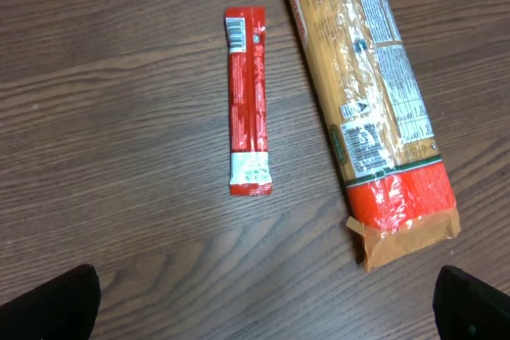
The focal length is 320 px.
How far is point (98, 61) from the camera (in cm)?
24.9
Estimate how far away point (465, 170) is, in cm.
28.8
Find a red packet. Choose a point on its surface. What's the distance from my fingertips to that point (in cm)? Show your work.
Where the fingertips would meet: at (259, 282), depth ≈ 9.5 cm
Red packet: at (252, 180), depth ≈ 25.0 cm
Forward = object depth − fingertip depth = 25.0 − 9.5 = 15.5 cm
Right of the fingertips ≈ -0.7 cm
Down from the fingertips ≈ -2.6 cm
Distance = √(forward² + right² + down²) = √(15.5² + (-0.7)² + (-2.6)²) = 15.7 cm
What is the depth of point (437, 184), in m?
0.248
